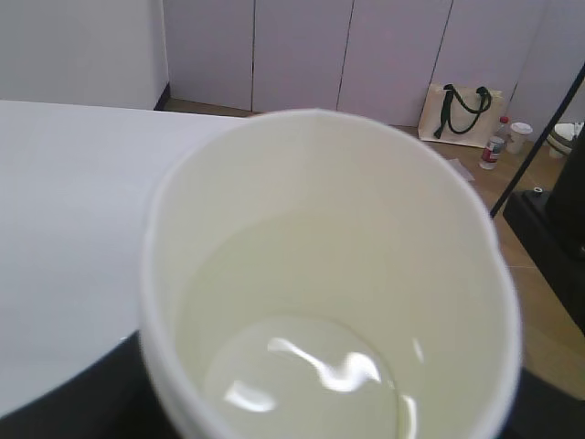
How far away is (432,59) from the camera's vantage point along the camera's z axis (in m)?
2.000

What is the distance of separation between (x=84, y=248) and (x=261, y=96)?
1.843 meters

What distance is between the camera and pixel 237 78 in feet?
6.630

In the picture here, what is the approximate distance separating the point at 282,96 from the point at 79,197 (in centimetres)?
179.5

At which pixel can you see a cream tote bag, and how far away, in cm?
(462, 115), 214.8 cm

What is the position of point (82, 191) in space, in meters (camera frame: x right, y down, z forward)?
(-0.165, -0.010, 0.356)

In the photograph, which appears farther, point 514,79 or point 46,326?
point 514,79

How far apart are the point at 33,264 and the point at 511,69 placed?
7.229ft

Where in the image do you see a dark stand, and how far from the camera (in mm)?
(552, 219), 308 mm

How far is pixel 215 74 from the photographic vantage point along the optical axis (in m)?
2.015

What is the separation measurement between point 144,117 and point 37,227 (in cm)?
18.9

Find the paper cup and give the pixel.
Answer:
(329, 273)

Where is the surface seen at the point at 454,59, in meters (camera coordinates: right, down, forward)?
(0.722, -0.644, 2.018)

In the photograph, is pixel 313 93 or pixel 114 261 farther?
pixel 313 93

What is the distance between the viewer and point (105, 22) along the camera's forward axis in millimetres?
1291

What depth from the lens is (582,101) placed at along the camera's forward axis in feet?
6.641

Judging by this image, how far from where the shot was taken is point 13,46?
850mm

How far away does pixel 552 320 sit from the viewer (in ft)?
4.252

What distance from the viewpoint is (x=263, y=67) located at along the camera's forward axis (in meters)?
1.991

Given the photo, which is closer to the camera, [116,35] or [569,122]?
[116,35]
